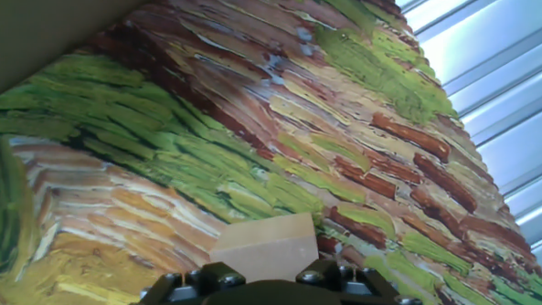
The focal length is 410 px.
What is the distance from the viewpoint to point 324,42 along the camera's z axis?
10.92 inches

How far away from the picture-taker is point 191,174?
28.9 centimetres

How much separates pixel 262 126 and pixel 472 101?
141mm

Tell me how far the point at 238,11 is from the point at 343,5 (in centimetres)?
7.0

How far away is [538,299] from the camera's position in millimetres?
280

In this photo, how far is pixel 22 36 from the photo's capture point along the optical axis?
26.6 centimetres

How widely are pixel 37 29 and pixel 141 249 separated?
0.160 meters

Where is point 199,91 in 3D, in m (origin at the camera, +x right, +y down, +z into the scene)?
(-0.049, -0.042, 0.285)

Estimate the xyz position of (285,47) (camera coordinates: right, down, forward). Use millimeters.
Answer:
(10, -71, 279)

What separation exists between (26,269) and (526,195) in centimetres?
35.3

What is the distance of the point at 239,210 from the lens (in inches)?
11.34

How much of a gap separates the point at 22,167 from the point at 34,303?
0.099 meters

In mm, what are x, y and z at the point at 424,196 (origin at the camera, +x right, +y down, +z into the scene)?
(104, 30, 280)

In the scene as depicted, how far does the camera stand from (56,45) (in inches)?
11.11

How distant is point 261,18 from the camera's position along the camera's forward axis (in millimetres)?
279

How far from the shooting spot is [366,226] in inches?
11.15

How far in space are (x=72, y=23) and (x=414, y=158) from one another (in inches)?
9.61

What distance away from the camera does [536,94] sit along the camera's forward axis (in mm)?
272
